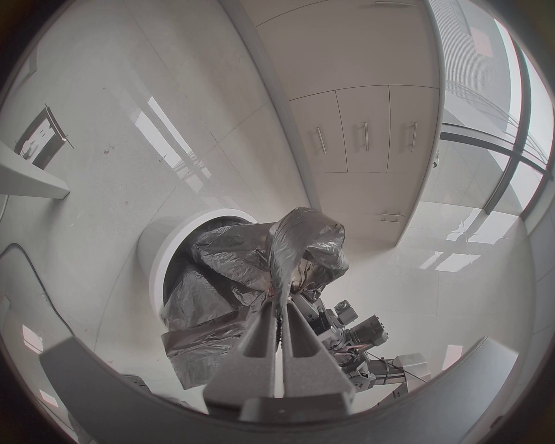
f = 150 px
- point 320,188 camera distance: 1002 mm
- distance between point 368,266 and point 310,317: 1217 mm
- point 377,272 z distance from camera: 1099 mm
